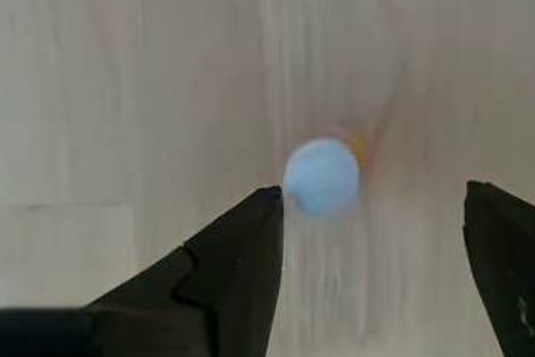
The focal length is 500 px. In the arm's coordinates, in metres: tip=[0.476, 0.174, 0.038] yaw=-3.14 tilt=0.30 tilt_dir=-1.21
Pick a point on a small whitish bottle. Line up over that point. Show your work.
Small whitish bottle: at (322, 177)
Spot straight below the gripper: (373, 164)
Offset right in the picture ≈ -0.011 m
Offset up in the picture ≈ 0.004 m
Picture right, in the arm's axes = (cos(yaw), sin(yaw)) = (cos(-3.14), sin(-3.14)) = (-1.000, -0.002)
Picture up, in the arm's axes = (-sin(yaw), cos(yaw)) = (0.002, -1.000)
Move = offset right · picture right + offset up · picture up = -0.011 · (-1.000, -0.002) + 0.004 · (0.002, -1.000) = (0.011, -0.004) m
Target = tip + move = (0.476, 0.174) + (0.011, -0.004) = (0.487, 0.170) m
Length of the move = √(0.011² + (-0.004)²) = 0.012 m
Already lined up (within 0.02 m)? 0.012 < 0.02, so yes
